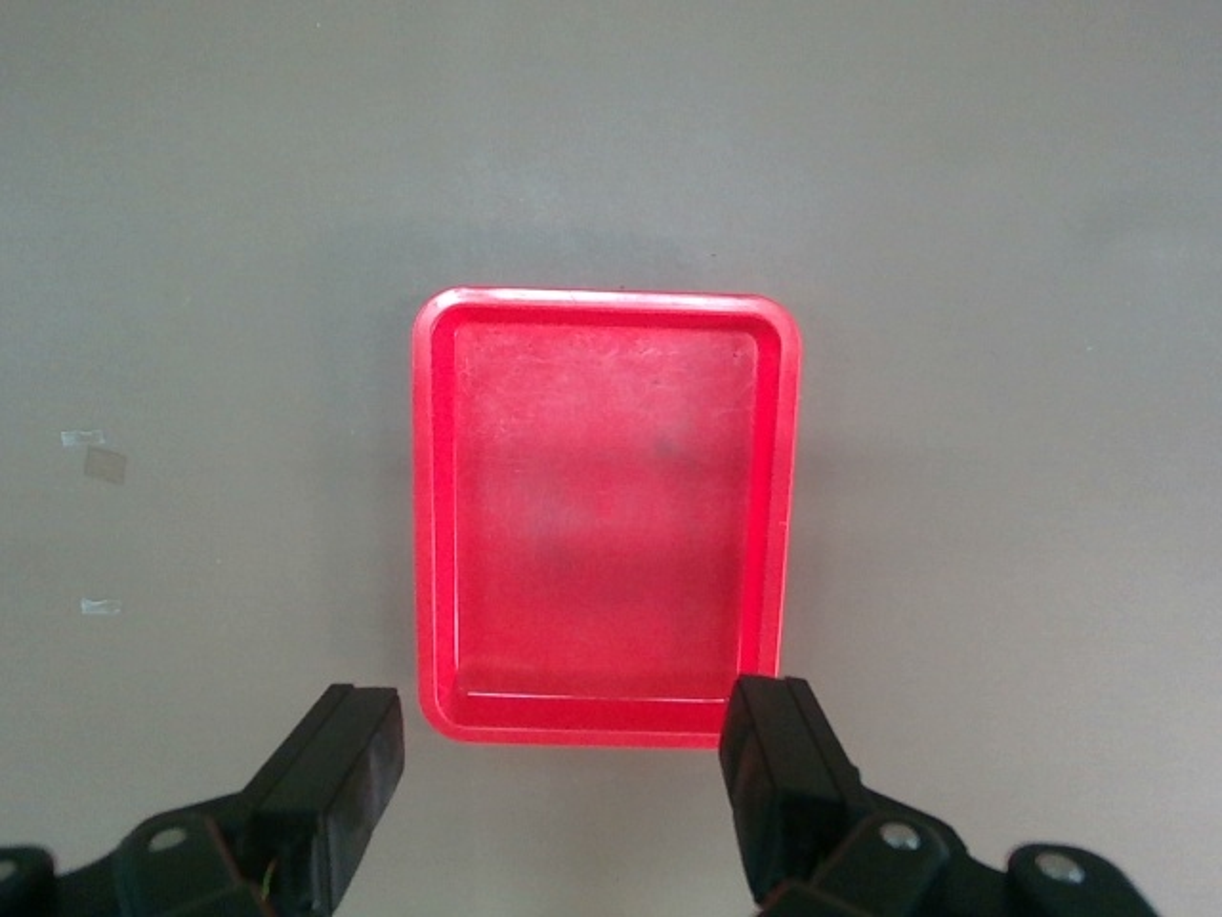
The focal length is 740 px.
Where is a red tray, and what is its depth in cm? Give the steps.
Position in the image: (604, 434)
Edge pixels: (595, 744), (607, 294)
Size in the image = sqrt((607 - 595)**2 + (744 - 294)**2) = 450 px
True size ~ 32.9 cm
Distance from the camera = focal length * true size / size in the image = 740 * 32.9 / 450 = 54.1 cm
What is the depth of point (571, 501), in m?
0.55
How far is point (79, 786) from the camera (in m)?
0.59
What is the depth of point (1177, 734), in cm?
58.1
